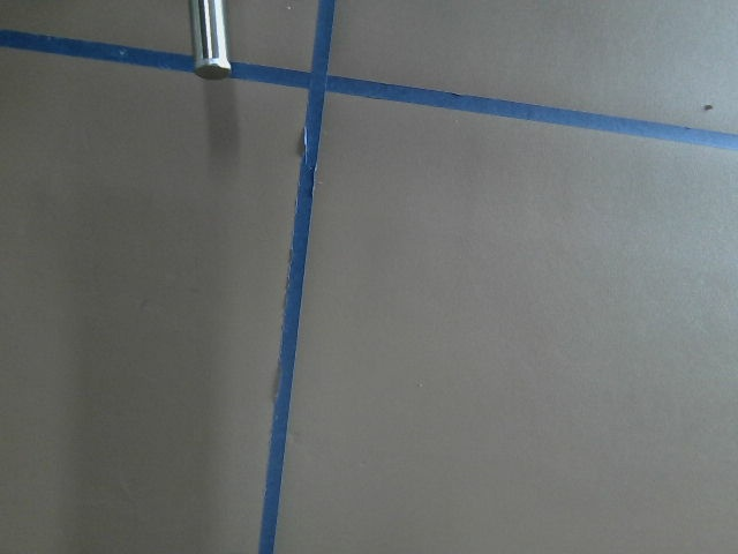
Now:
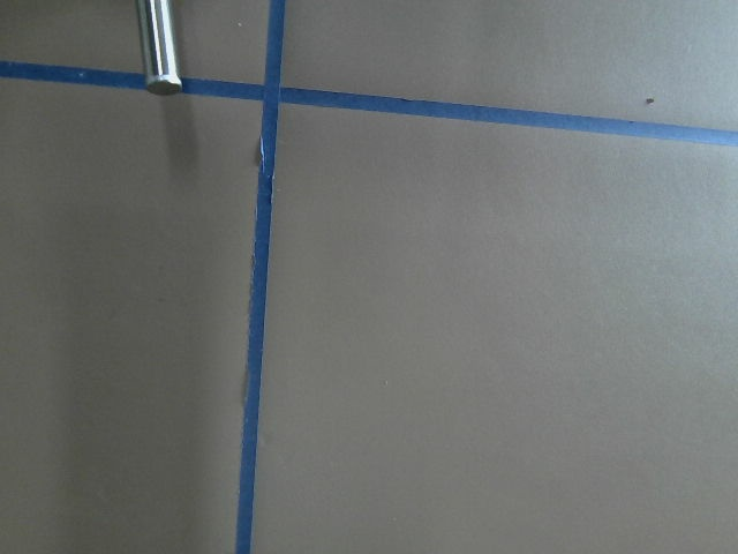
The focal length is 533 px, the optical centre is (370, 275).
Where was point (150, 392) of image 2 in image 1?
[180, 384]
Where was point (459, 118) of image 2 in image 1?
[510, 116]
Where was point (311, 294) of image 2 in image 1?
[349, 292]
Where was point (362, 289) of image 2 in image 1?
[401, 288]
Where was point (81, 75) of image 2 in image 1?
[122, 53]
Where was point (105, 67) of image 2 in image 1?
[147, 46]
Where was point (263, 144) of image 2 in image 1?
[307, 134]
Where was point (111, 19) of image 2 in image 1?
out of view
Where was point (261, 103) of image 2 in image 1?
[306, 91]
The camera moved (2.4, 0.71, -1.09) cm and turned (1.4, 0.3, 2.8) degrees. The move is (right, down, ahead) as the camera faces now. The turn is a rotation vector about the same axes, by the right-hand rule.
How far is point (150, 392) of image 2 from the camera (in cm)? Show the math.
Same point in image 1: (180, 384)
Lens distortion: small
Without the rotation = (180, 384) rotated by (-1.4, -0.3, -2.8) degrees = (182, 407)
Disparity in x = 182 - 150 = 32 px
Pixels from centre = 182 - 370 = -188 px
Depth = (focal length * move right - pixels from centre * move ahead) / disparity = (533 * 2.4 - (-188) * (-1.09)) / 32 = (1279.2 - 204.92) / 32 = 1074.28 / 32 = 33.6 cm
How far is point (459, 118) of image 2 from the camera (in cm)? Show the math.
Same point in image 1: (510, 116)
Lens distortion: small
Without the rotation = (510, 116) rotated by (-1.4, -0.3, -2.8) degrees = (498, 124)
Disparity in x = 498 - 459 = 39 px
Pixels from centre = 498 - 370 = 128 px
Depth = (focal length * move right - pixels from centre * move ahead) / disparity = (533 * 2.4 - 128 * (-1.09)) / 39 = (1279.2 - (-139.52)) / 39 = 1418.72 / 39 = 36.4 cm
